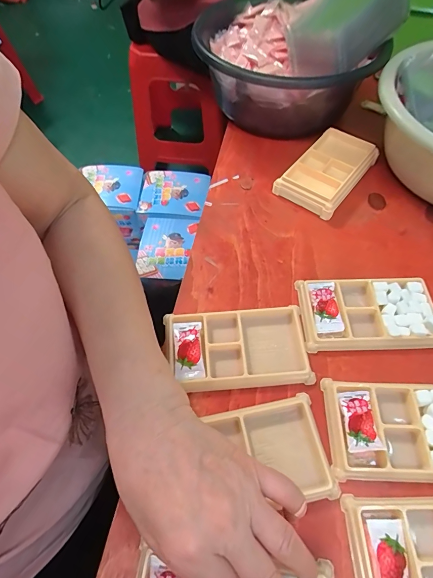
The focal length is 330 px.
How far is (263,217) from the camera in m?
0.415

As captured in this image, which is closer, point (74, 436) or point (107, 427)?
point (107, 427)

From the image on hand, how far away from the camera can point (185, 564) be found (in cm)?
18.1

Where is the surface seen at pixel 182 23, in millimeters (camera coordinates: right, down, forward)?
(-89, -699, 875)

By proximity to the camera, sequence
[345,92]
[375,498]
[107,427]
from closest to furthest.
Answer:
1. [107,427]
2. [375,498]
3. [345,92]

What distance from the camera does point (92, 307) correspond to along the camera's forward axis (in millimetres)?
255

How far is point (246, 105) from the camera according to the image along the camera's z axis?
455 millimetres

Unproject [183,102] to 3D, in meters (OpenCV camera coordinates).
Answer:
(-0.142, -0.797, 1.420)

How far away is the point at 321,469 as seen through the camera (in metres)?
0.269

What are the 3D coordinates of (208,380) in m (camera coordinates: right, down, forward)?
(-0.008, 0.083, 0.301)

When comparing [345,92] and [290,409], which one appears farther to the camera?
[345,92]

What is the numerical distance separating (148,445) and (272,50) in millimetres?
510

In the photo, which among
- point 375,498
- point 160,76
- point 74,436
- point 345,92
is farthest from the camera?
point 160,76

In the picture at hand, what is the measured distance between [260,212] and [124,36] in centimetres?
250.1

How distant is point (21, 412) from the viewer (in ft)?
0.723

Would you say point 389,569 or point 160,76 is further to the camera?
point 160,76

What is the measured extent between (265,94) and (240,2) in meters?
0.253

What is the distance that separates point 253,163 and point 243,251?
15.1 centimetres

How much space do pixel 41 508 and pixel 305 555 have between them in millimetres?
208

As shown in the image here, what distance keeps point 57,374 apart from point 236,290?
0.635 ft

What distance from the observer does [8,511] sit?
0.230 meters

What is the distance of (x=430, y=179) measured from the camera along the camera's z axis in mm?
373

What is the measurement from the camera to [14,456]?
22.3 cm
